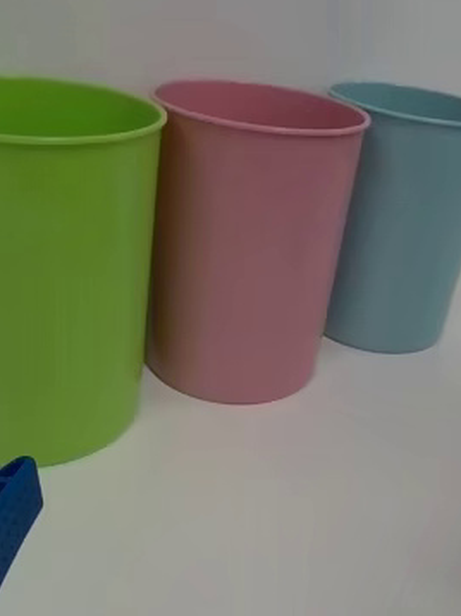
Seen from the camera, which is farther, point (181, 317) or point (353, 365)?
point (353, 365)

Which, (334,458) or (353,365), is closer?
(334,458)

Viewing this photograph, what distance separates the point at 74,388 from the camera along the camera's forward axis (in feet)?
1.476

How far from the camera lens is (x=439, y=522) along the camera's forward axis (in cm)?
44.0

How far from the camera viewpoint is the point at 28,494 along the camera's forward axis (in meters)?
0.155

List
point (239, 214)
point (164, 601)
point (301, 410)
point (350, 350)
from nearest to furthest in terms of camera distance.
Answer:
point (164, 601), point (239, 214), point (301, 410), point (350, 350)

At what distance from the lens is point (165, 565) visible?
401mm

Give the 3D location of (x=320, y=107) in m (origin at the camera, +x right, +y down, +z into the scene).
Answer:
(0.076, -0.168, 0.556)

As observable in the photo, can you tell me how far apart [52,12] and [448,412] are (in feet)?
1.444

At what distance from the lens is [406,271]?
0.595 m

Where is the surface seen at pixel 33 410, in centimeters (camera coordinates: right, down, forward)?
(-12.4, 6.5, 44.7)

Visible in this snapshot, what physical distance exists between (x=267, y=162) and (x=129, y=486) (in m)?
0.232

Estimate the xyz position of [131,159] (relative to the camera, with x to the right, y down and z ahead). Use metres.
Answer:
(-0.057, -0.088, 0.401)

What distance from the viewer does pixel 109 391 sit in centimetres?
47.0

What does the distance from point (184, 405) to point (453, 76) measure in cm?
48.5

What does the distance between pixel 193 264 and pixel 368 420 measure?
7.46 inches

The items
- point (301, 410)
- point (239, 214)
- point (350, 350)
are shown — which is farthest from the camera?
point (350, 350)

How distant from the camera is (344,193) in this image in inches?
19.64

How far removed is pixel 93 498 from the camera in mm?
445

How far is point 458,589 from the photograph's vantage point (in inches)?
15.52

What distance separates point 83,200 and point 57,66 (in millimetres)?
181

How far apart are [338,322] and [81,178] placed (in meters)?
0.330

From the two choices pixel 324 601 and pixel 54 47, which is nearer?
pixel 324 601
